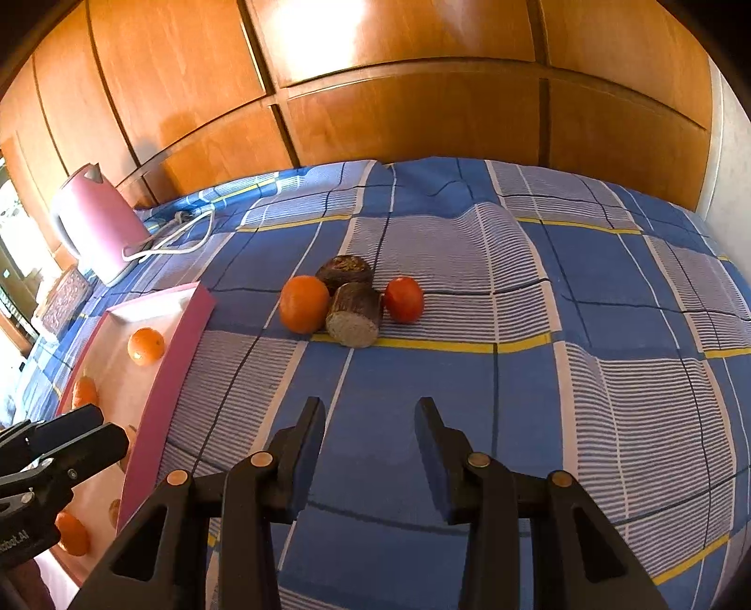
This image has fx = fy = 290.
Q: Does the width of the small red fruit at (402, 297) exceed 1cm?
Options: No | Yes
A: Yes
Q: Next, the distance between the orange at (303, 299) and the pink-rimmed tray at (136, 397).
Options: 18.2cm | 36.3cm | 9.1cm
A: 18.2cm
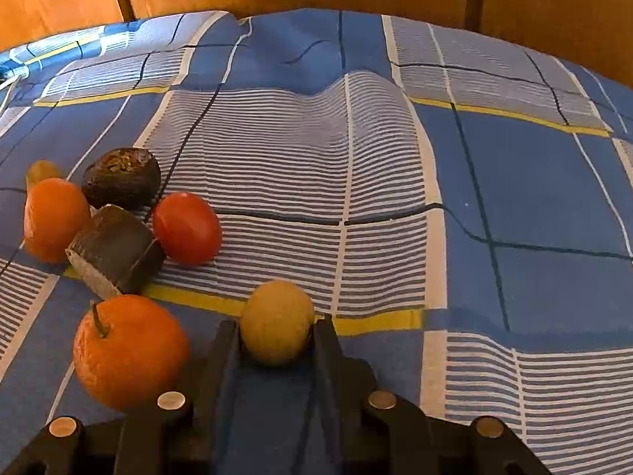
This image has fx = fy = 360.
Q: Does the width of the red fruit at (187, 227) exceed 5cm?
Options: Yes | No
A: No
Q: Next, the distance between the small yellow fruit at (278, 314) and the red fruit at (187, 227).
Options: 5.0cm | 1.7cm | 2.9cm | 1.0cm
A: 5.0cm
